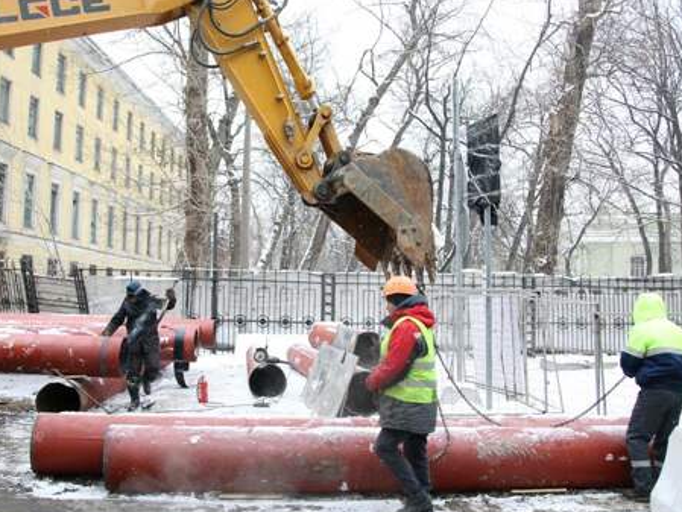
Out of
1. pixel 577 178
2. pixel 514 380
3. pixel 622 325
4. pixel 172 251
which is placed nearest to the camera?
pixel 514 380

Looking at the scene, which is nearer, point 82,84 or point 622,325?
point 622,325

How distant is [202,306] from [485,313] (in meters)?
9.88

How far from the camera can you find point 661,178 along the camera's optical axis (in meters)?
34.7

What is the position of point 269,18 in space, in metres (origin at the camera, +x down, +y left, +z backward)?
(-2.35, 0.71, -7.37)

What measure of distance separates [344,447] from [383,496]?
0.58m

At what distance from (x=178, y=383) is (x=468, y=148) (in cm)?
604

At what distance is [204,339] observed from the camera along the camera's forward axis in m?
15.2

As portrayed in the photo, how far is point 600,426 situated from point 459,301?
3930 mm

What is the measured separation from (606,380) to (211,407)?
7566mm

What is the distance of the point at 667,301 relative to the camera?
20.1 meters

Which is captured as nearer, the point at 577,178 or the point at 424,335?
the point at 424,335

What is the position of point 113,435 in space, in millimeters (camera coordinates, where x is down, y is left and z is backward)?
(1529, 1942, -6230)

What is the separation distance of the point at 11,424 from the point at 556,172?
50.0 feet

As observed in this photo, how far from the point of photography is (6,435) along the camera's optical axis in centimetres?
864

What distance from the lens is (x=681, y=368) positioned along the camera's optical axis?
6.43m

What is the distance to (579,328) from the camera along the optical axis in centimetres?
1827

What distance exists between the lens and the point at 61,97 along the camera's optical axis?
1574 inches

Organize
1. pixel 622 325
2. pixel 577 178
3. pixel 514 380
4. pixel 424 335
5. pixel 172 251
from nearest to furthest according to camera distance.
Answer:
1. pixel 424 335
2. pixel 514 380
3. pixel 622 325
4. pixel 577 178
5. pixel 172 251

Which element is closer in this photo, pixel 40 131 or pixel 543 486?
pixel 543 486

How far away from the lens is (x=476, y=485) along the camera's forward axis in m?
6.58

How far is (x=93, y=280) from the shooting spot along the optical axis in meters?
19.6

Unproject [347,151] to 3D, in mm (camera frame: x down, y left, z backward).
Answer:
(-981, -53, -6996)
